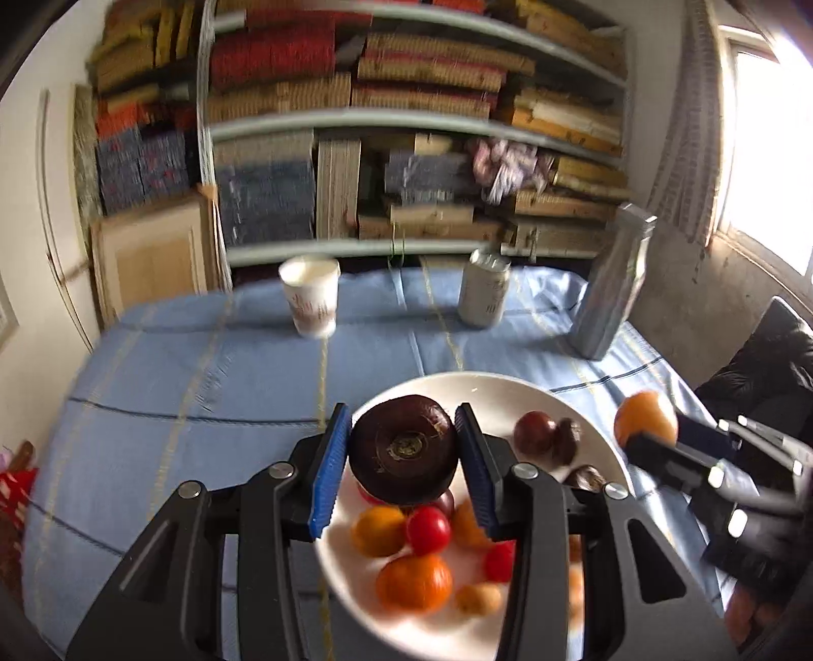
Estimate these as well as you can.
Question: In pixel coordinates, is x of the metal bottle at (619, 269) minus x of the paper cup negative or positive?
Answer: positive

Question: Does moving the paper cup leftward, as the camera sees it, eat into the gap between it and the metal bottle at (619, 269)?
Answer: no

